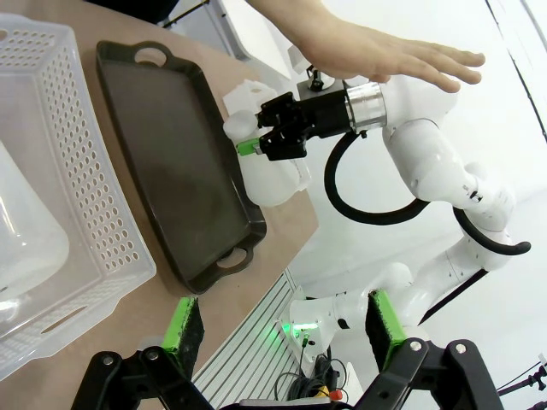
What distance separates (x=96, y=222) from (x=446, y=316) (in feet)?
6.084

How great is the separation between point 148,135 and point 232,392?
554 mm

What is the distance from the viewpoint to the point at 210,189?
1.775 ft

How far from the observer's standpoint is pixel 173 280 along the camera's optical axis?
1.287 ft

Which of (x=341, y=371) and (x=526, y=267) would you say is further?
(x=526, y=267)

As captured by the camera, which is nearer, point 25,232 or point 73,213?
point 25,232

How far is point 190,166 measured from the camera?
50.4 cm

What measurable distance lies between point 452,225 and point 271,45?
4.594 feet

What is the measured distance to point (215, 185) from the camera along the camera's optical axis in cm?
55.9

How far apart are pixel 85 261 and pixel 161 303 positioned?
116 millimetres

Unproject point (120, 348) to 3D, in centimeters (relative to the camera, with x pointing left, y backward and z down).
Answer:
(16.4, -28.4, 15.1)

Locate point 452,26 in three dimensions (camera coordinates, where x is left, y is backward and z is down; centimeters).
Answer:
(-95.4, -124.4, -97.3)

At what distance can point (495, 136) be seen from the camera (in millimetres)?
1344

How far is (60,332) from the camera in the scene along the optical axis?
0.172m

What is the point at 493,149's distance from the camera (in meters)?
1.367

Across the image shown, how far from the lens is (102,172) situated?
10.49 inches

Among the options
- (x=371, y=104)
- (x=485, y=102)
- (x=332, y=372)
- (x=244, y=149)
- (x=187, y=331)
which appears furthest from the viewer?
(x=485, y=102)

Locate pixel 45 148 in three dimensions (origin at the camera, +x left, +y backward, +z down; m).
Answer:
(0.248, -0.269, -0.066)

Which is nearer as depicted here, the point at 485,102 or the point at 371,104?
the point at 371,104

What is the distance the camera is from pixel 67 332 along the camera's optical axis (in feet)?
0.574

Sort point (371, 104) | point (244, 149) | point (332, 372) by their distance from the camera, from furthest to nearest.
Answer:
point (332, 372), point (244, 149), point (371, 104)

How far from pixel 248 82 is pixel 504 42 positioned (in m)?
1.527

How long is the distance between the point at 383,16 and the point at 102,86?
156.0 centimetres
